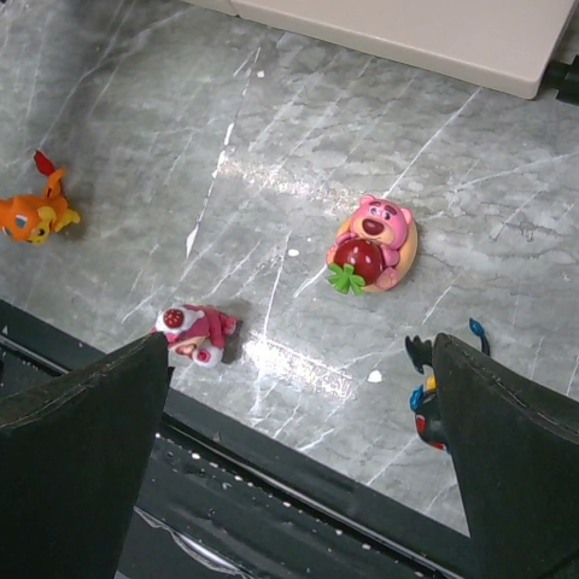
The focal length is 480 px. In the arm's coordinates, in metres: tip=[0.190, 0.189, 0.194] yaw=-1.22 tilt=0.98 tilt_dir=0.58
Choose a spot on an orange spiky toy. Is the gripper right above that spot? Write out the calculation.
Orange spiky toy: pixel (27, 217)
Where the gripper would land: (400, 332)
Offset right in the image ~ -0.274 m
Offset up in the image ~ 0.087 m
Image right, in the arm's axes = (cos(yaw), sin(yaw)) = (cos(-1.22), sin(-1.22)) = (0.344, -0.939)
Image up, in the arm's axes = (-sin(yaw), cos(yaw)) = (0.939, 0.344)
Move = offset right * image right + offset up * image up = -0.274 * (0.344, -0.939) + 0.087 * (0.939, 0.344) = (-0.013, 0.287) m
New position = tip + move = (0.190, 0.189) + (-0.013, 0.287) = (0.177, 0.476) m
Length of the move = sqrt((-0.013)**2 + 0.287**2) = 0.287 m
Lined up (within 0.02 m)? 0.287 >= 0.02, so no
